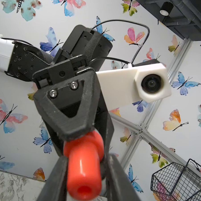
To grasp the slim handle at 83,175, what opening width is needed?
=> ~1.7 cm.
